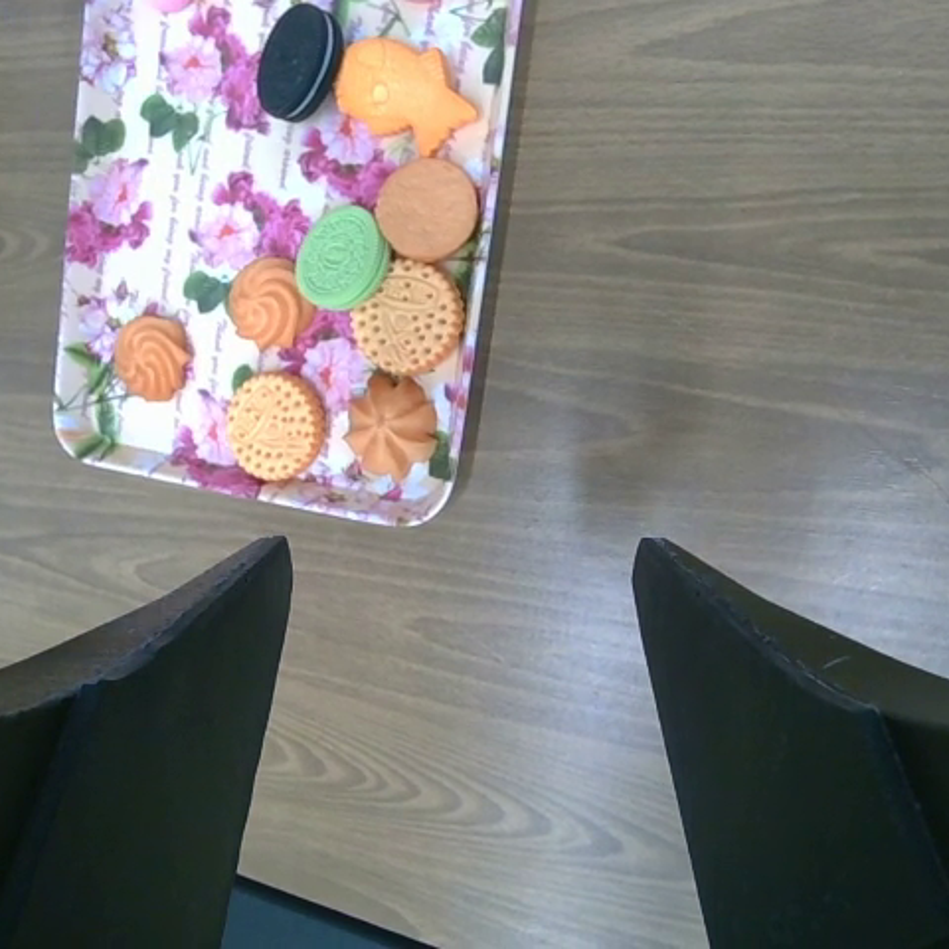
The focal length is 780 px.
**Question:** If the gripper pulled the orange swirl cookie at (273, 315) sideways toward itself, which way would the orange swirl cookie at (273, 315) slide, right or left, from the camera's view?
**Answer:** right

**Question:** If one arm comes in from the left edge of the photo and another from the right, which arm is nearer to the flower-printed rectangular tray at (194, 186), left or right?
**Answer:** left

